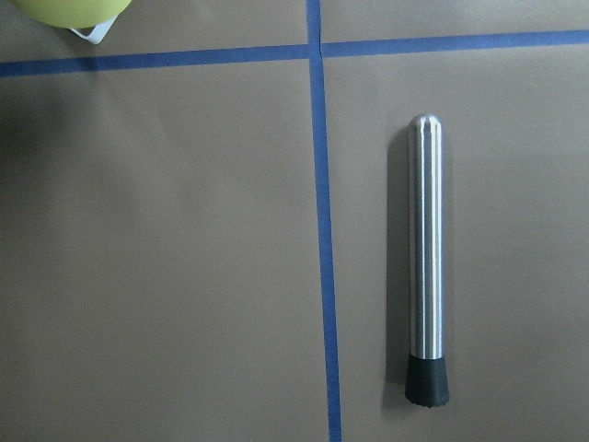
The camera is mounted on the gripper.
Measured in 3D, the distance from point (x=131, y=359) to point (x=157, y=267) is 7.6 centimeters.
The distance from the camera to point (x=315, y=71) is 30.6 centimeters.
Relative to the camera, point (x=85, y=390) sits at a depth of 33.0 centimeters.
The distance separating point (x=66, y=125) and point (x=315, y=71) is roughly 18.2 centimeters.
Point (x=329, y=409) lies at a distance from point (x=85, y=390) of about 19.1 centimeters.
